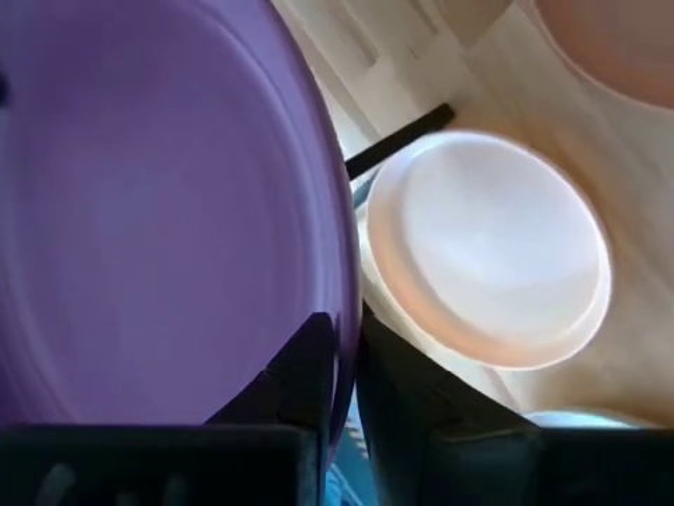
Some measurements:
- Straight-line distance, the surface at 556,197 to the pale pink plate at 486,267? (in m)
= 0.081
- Straight-line distance, the surface at 501,44 to the surface at 278,305? (in m)
= 0.235
- Straight-line distance, the surface at 473,353 to the surface at 645,274? (in m)
= 0.141
- Straight-line distance, the surface at 636,28 to the surface at 445,151? (in m)
= 0.127
- Estimate how far from the lens the surface at 473,353 is. (in m)
= 0.379
- What's the range from the camera to the pale pink plate at 486,267? (in m)
= 0.353
- What's the distance from my viewpoint to the surface at 501,44? (in m)
= 0.276
- Depth-wise, the surface at 636,28 or the surface at 556,197: which comes first?
= surface at 636,28
